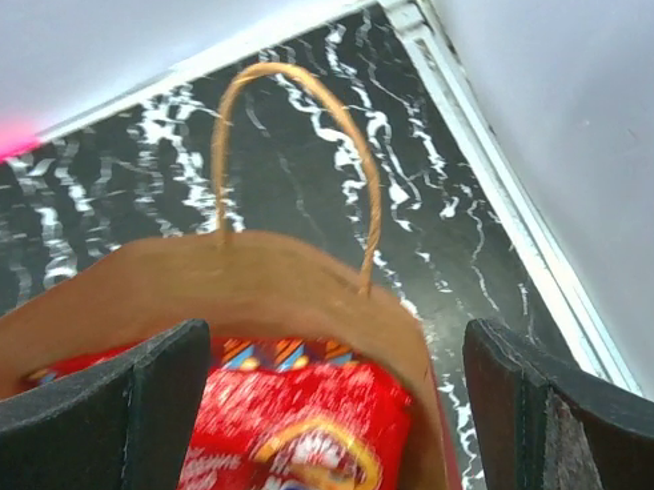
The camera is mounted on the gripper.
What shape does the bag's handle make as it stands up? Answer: An upside-down U
At what distance from the camera does pixel 224,111 appear in cm? Round it. Leave out the unit. Answer: 52
Need the farther of pixel 505,272 and pixel 645,12 from the camera. Answer: pixel 505,272
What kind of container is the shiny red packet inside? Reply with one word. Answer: Bag
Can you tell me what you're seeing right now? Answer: Two dark gripper fingers are over an open brown paper bag with a twisted handle, which holds a shiny red packet and stands on a black marble-patterned surface with white veins, in a corner between pale walls.
How far away does pixel 317,273 sit from the point where this was shot in cm? Round it. Leave out the unit. Answer: 25
In this image, is pixel 424,177 over 80 centimetres away from the camera? Answer: no
